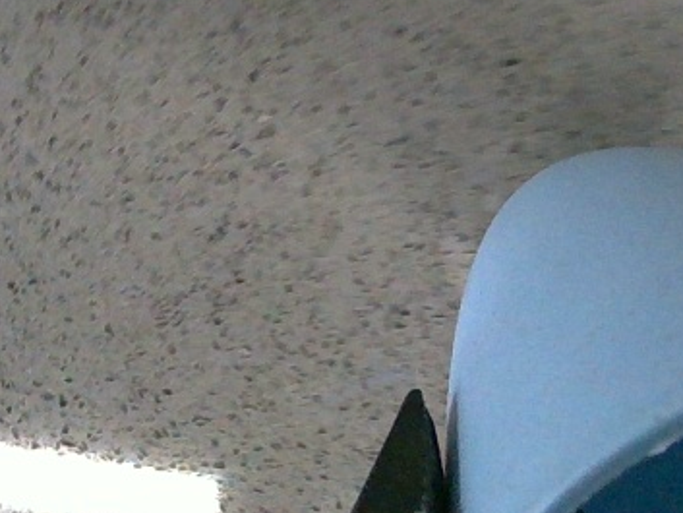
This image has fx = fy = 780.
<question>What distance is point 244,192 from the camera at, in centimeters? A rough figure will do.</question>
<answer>21 centimetres</answer>
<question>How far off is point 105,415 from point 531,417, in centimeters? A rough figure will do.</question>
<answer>17 centimetres</answer>
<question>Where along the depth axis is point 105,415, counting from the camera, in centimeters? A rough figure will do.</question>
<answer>22 centimetres</answer>
